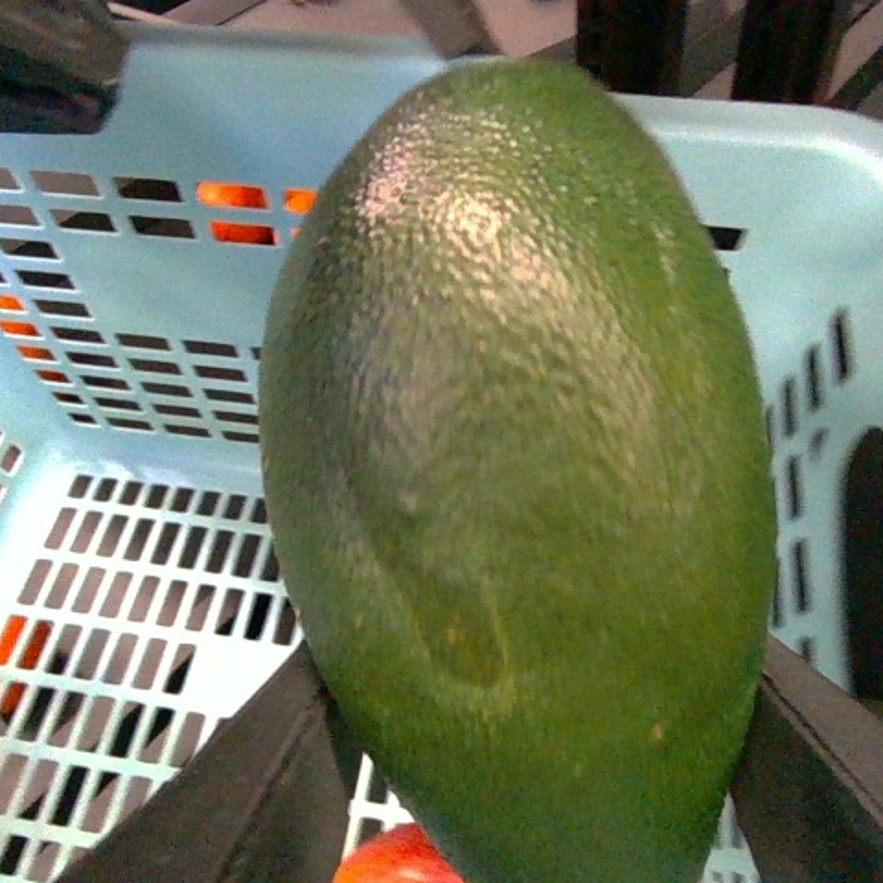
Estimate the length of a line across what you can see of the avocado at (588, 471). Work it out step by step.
Actual size ~ 5.2 cm
Endpoints: (266, 489), (769, 461)
Size in the image = sqrt((769 - 266)**2 + (489 - 461)**2) = 504 px
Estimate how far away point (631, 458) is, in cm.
6.5
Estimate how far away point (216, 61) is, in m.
0.201
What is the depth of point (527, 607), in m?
0.066
